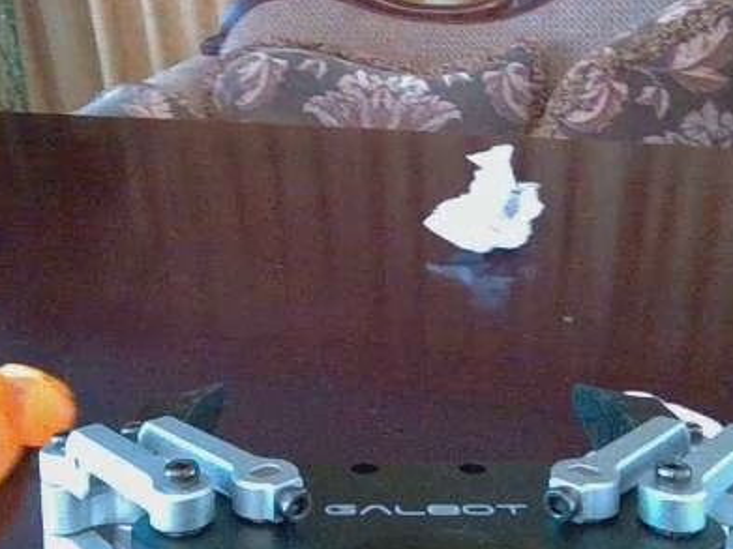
Given the spot at (x=458, y=32) and the spot at (x=6, y=214), return the one farther from the camera.
Answer: the spot at (x=458, y=32)
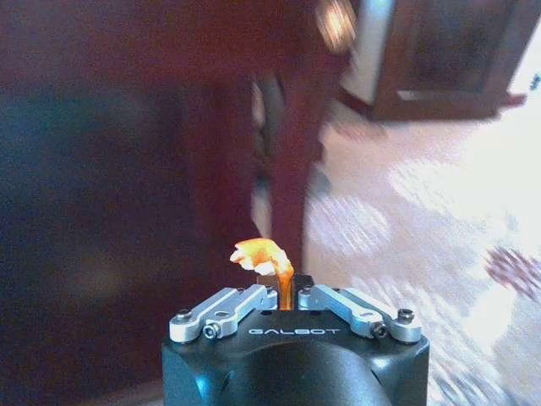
Given the spot at (x=77, y=265) and the spot at (x=292, y=13), return the one farther from the camera.
Answer: the spot at (x=77, y=265)
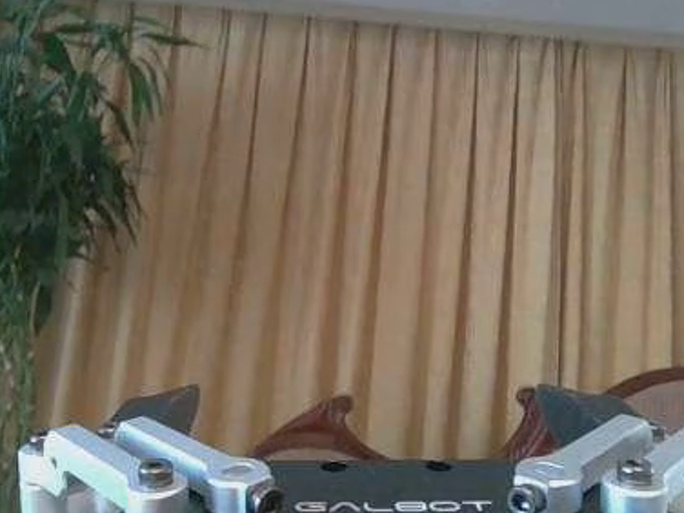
Given the potted plant at (x=6, y=261) and the spot at (x=630, y=250), return the one farther from the camera.
Answer: the spot at (x=630, y=250)
